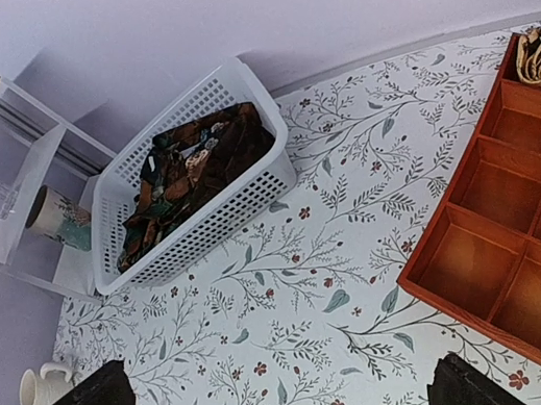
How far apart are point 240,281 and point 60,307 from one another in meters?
0.58

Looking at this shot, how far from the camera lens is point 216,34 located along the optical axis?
0.52 metres

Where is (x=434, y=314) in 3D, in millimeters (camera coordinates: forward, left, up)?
(310, -159, -110)

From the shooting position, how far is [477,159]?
334mm

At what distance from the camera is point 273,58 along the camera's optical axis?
562 millimetres

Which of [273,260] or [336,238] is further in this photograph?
[273,260]

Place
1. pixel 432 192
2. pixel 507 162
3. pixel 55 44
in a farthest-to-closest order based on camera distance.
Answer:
pixel 55 44 > pixel 432 192 > pixel 507 162

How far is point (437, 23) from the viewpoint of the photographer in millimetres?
455

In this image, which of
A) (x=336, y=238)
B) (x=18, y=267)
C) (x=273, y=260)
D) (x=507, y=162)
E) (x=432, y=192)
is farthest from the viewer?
(x=18, y=267)

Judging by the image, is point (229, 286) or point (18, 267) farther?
point (18, 267)

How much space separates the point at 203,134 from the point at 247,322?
0.30 metres

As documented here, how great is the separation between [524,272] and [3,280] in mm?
920

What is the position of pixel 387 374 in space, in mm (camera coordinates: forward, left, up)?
(308, -114, -169)

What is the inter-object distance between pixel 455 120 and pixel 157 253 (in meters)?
0.40

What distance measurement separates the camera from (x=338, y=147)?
0.47m

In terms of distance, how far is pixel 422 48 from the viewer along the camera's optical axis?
0.46 m

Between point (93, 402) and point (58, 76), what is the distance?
0.73 metres

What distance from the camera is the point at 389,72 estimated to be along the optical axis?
0.48 m

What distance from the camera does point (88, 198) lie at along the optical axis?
0.78 metres

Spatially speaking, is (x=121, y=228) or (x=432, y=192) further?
(x=121, y=228)

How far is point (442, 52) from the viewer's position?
43.9 cm

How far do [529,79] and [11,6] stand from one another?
30.63 inches

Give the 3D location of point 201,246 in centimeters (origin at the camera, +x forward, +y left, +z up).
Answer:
(47.5, 9.3, -5.9)
